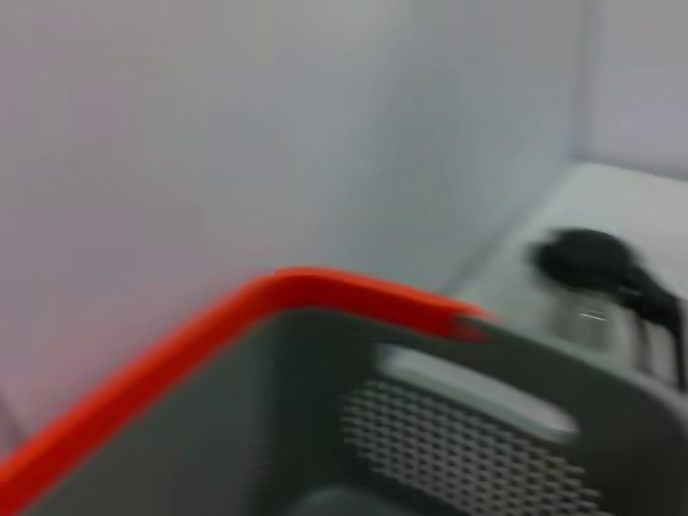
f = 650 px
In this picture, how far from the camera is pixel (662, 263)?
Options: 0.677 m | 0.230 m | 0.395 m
0.677 m
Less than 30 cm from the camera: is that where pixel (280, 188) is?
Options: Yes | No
No
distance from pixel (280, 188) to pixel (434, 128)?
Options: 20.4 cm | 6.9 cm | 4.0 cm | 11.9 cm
20.4 cm
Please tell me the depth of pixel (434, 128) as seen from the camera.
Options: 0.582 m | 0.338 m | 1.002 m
0.582 m
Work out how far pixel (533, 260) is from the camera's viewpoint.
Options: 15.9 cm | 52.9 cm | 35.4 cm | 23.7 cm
52.9 cm
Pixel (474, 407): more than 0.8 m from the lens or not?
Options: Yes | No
No
